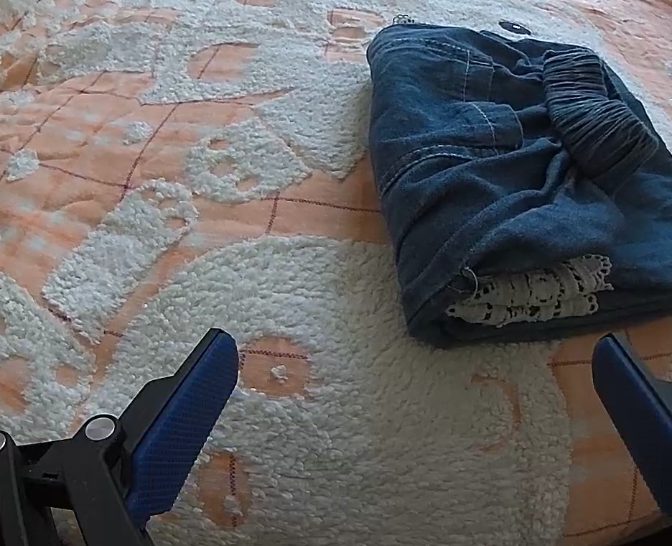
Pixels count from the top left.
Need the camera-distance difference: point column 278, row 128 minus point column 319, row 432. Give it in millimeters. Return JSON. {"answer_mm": 86}
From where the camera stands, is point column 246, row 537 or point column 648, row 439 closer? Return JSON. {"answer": "point column 648, row 439"}
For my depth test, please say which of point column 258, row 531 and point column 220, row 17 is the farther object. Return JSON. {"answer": "point column 220, row 17"}
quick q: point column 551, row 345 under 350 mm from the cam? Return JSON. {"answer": true}
